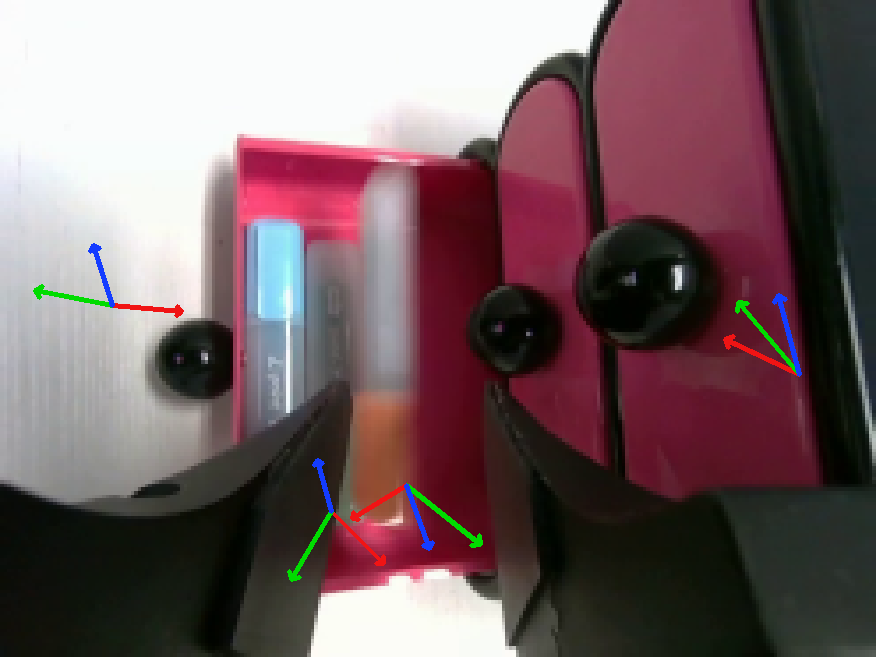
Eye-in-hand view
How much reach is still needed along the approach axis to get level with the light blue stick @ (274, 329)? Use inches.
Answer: 2.1
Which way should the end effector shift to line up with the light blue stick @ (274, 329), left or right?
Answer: left
